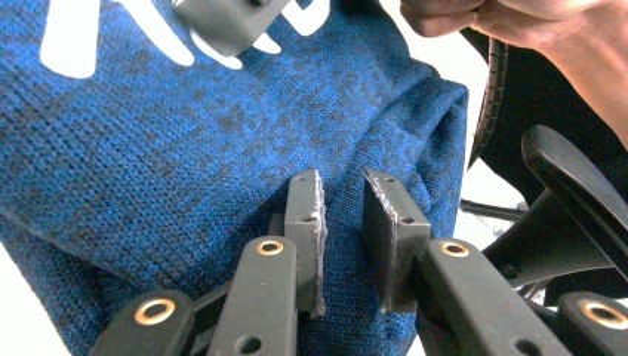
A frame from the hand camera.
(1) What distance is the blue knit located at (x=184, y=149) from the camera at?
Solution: 0.098 m or so.
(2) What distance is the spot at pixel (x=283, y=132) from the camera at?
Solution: 0.140 m or so.
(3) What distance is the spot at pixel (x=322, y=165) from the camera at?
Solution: 0.141 m or so.
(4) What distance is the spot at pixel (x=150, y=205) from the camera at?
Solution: 0.094 m or so.
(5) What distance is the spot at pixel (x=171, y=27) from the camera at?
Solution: 0.117 m or so.
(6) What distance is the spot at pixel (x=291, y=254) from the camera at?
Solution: 0.069 m or so.
